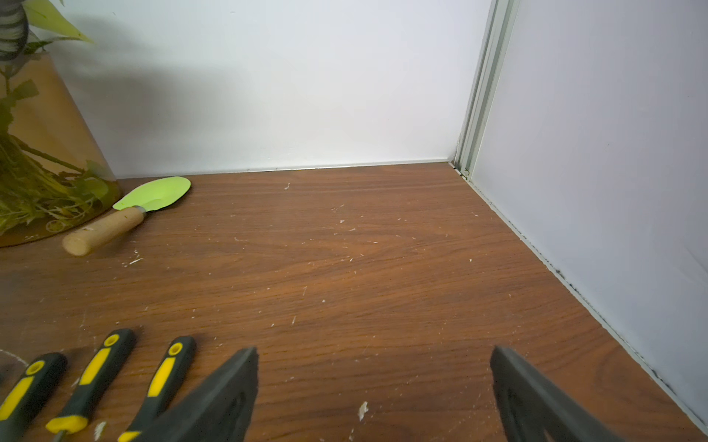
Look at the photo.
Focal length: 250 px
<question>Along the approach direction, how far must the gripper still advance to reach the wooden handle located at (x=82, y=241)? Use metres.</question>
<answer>0.152</answer>
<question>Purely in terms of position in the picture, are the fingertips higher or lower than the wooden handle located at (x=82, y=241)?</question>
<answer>lower</answer>
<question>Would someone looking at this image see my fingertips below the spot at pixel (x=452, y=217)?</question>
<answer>yes</answer>
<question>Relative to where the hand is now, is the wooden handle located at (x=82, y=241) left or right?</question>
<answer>left</answer>
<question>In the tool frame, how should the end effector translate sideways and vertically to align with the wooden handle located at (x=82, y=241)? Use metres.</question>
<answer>left 0.291, down 0.040</answer>
